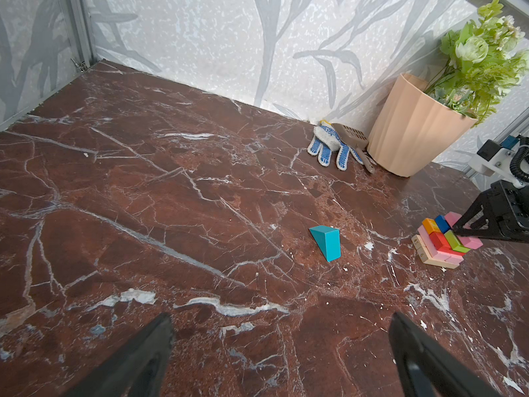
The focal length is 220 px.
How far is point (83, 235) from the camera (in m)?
0.245
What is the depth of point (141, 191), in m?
0.306
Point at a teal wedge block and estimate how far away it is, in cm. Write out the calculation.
Position in the image: (326, 242)
Edges: (318, 246), (339, 234)
Span in the image = sqrt((339 - 318)**2 + (246 - 234)**2) = 24 px
Real span ~ 3.7 cm
Depth = focal length * real span / span in the image = 220 * 3.7 / 24 = 33.9 cm
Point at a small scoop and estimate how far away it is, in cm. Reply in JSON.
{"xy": [349, 132], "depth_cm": 62.1}
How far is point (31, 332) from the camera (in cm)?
18.5
